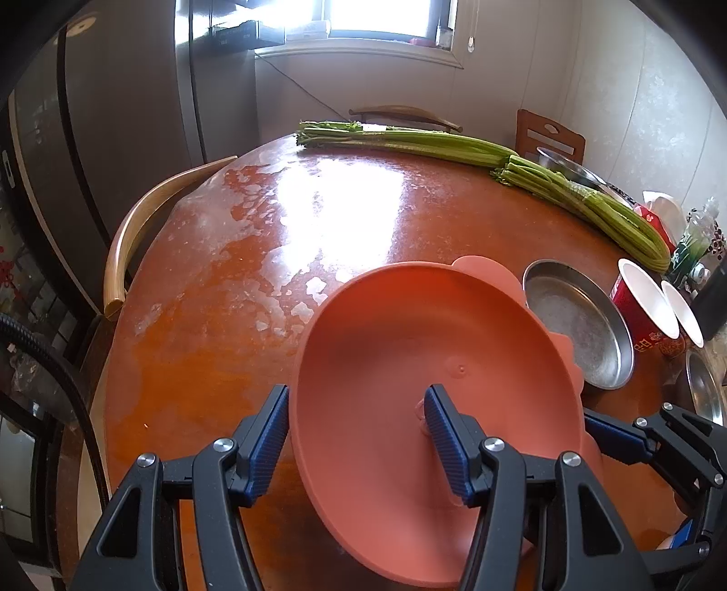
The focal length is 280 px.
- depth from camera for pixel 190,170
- Roughly 44.7 cm.
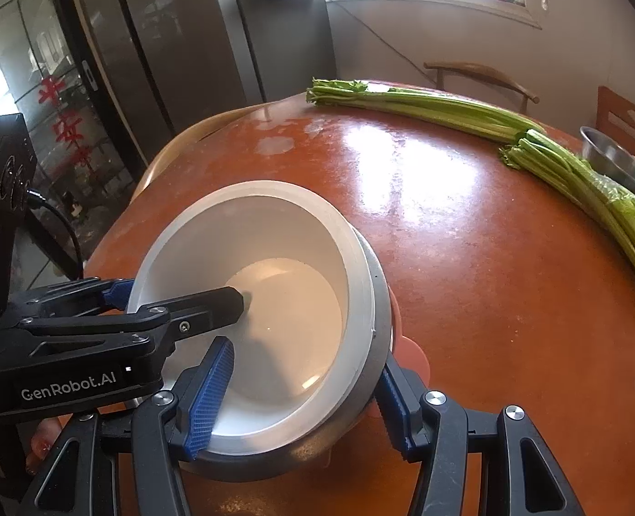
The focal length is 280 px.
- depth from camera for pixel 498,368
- Roughly 15.7 cm.
